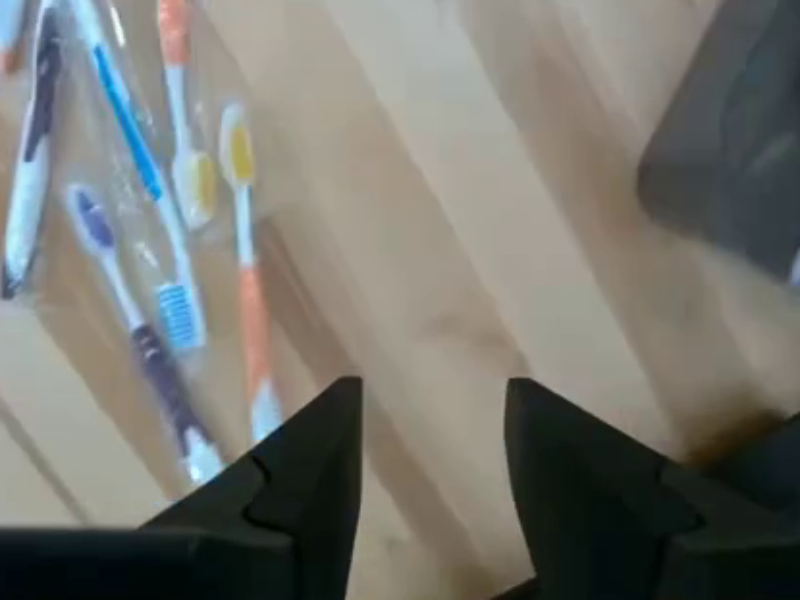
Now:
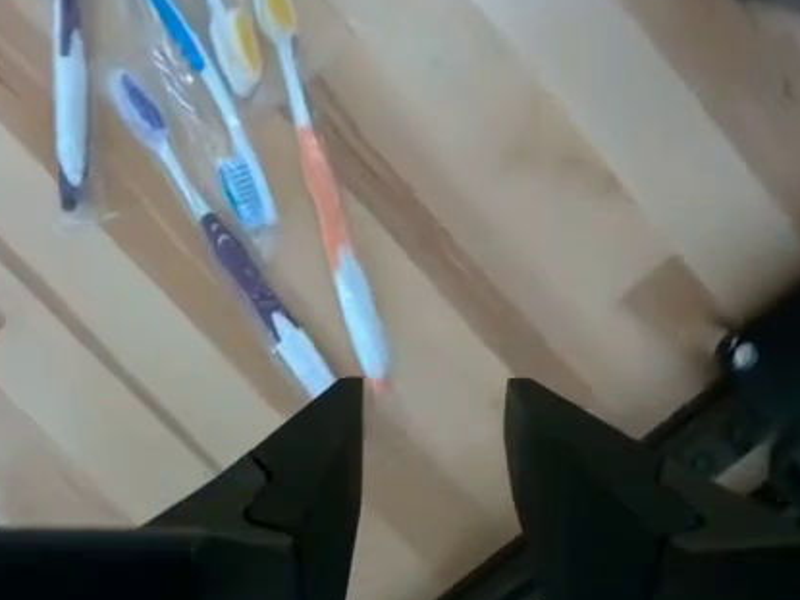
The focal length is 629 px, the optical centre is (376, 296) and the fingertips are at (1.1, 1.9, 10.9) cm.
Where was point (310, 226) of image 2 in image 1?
[236, 356]
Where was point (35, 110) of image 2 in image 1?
out of view
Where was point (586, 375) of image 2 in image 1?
[465, 521]
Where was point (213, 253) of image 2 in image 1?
[140, 363]
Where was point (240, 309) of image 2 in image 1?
[158, 417]
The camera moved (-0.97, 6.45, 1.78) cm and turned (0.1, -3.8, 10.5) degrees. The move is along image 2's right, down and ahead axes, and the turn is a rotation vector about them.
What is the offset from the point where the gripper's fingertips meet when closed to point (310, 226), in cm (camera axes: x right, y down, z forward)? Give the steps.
In image 1: (236, 356)
Lens distortion: small
With the camera's turn undone = (236, 356) rotated by (-0.1, 3.8, -10.5) degrees = (292, 377)
Parallax in y = 377 - 226 = 151 px
Pixels from centre = 377 - 296 = 81 px
Depth = (focal length × move down - pixels from centre × move ahead) / parallax = (629 × 6.45 - 81 × 1.78) / 151 = (4057.05 - 144.18) / 151 = 3912.87 / 151 = 25.9 cm
Right of the camera = (x - centre x) × depth / focal length = (310 - 376) × 25.9 / 629 = -2.7 cm
Down from the camera = (y - centre y) × depth / focal length = (226 - 296) × 25.9 / 629 = -2.9 cm
Offset = (right, down, depth) - fingertips = (-2.7, -2.9, 25.9) - (1.1, 1.9, 10.9) = (-3.8, -4.8, 15.0) cm
Between the fingers? no
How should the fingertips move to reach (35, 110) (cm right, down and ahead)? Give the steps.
In image 1: out of view, so can't triangulate
Depth by eye ≈ 25.6 cm
Right of the camera = (x - centre x) × depth / focal length = (35 - 376) × 25.6 / 629 = -13.9 cm
Down from the camera = (y - centre y) × depth / focal length = (110 - 296) × 25.6 / 629 = -7.6 cm
Offset = (right, down, depth) - fingertips = (-13.9, -7.6, 25.6) - (1.1, 1.9, 10.9) = (-15.0, -9.5, 14.7) cm
Between the fingers? no
